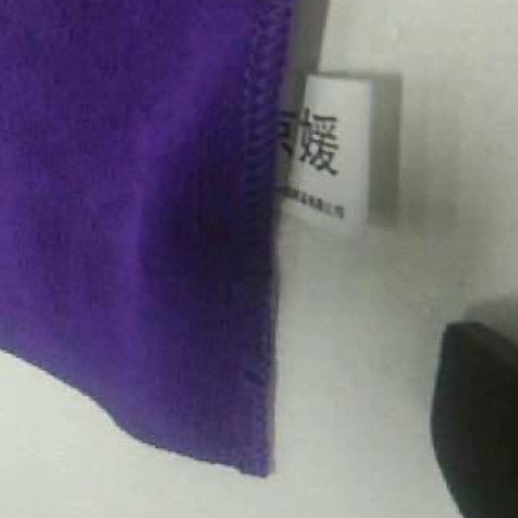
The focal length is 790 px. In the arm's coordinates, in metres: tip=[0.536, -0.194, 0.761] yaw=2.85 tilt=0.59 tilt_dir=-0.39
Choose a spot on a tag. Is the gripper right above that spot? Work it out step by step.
Tag: pixel (325, 135)
Spot straight below the gripper: (224, 325)
Offset right in the picture ≈ 0.015 m
Offset up in the picture ≈ 0.037 m
Picture right, in the arm's axes = (cos(yaw), sin(yaw)) = (cos(2.85), sin(2.85)) = (-0.958, 0.287)
Picture up, in the arm's axes = (-sin(yaw), cos(yaw)) = (-0.287, -0.958)
Move = offset right · picture right + offset up · picture up = 0.015 · (-0.958, 0.287) + 0.037 · (-0.287, -0.958) = (-0.025, -0.031) m
Target = tip + move = (0.536, -0.194) + (-0.025, -0.031) = (0.511, -0.225) m
Length of the move = √((-0.025)² + (-0.031)²) = 0.040 m
Lined up (within 0.02 m)? 0.040 ≥ 0.02, so no
